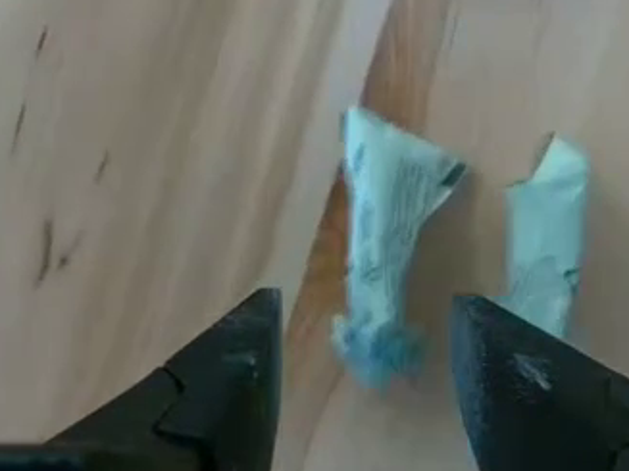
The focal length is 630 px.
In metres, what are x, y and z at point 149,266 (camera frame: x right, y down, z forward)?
(-0.033, 0.006, 0.124)

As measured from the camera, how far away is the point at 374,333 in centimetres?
11.7

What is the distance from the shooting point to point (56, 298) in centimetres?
12.4

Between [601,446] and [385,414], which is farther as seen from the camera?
[385,414]

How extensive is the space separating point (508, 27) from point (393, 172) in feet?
0.127

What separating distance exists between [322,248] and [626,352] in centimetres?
6.6

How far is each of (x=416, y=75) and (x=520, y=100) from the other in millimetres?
21

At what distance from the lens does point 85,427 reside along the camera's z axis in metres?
0.063

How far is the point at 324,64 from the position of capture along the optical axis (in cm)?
12.2

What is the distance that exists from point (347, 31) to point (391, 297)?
0.172 feet

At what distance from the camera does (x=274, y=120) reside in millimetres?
123

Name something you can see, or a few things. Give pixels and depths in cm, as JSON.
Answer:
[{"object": "crumpled packet", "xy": [383, 241], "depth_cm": 11.5}]

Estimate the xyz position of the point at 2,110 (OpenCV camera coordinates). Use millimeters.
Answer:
(-61, -25, 122)

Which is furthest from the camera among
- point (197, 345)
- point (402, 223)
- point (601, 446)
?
point (402, 223)

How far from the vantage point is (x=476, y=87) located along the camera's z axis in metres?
0.123

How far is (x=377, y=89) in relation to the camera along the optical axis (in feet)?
0.402

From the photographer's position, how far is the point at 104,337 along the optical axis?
125 millimetres

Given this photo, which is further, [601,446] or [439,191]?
[439,191]
